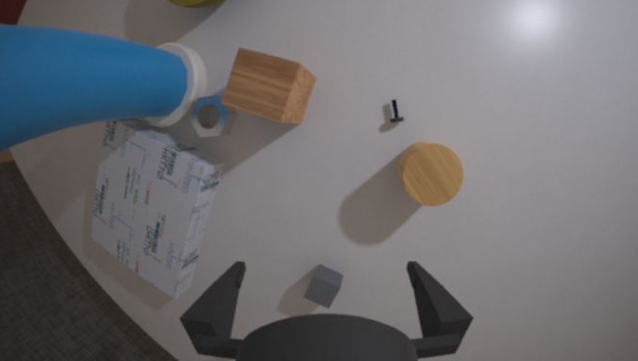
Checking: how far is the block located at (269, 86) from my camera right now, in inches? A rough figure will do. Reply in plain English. The block located at (269, 86) lies at roughly 8 in from the camera.
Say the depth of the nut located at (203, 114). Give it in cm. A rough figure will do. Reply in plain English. Measured from the camera, the nut located at (203, 114) is 28 cm away.
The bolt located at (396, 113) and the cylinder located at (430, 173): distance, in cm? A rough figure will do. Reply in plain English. The cylinder located at (430, 173) lies at a distance from the bolt located at (396, 113) of about 6 cm.
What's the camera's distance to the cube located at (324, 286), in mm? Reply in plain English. The cube located at (324, 286) appears at a camera distance of 270 mm.
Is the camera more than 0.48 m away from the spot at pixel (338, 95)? no
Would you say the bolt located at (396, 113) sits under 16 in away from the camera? yes
